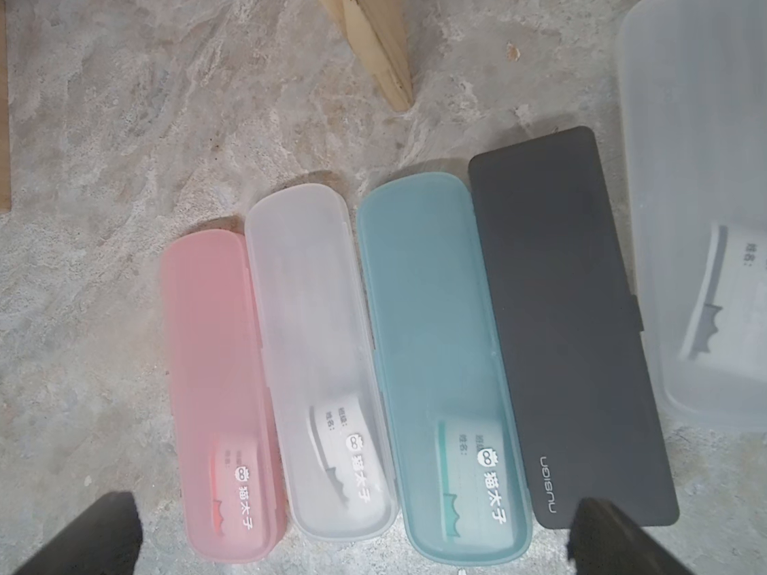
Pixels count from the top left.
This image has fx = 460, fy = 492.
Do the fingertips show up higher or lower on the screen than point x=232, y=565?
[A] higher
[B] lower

A

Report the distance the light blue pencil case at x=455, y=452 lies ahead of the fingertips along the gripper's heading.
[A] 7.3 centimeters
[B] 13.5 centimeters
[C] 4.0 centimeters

B

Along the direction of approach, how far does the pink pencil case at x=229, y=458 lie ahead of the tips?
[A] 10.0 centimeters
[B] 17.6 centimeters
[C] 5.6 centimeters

B

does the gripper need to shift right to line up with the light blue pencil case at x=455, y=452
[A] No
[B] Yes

B

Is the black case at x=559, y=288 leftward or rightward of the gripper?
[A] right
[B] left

A

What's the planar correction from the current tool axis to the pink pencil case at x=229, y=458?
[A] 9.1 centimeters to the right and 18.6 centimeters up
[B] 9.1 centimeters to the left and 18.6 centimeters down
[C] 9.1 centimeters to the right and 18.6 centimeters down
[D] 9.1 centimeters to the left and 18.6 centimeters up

B

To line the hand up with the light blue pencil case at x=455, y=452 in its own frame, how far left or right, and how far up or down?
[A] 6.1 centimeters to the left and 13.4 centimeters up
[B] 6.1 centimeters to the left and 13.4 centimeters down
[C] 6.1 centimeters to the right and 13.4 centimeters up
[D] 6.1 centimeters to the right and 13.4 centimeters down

D

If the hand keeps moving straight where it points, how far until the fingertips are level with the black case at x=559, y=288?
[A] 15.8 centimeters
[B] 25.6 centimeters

A

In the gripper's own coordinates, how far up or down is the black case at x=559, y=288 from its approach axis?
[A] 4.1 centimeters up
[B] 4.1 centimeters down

B

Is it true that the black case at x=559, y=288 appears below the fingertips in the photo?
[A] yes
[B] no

B

